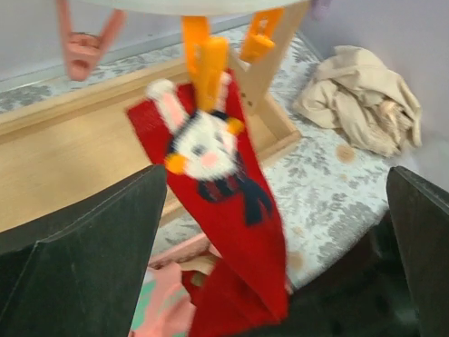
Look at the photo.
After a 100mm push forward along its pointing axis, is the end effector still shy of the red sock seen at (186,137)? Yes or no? No.
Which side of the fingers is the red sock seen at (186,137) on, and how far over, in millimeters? 48mm to the left.
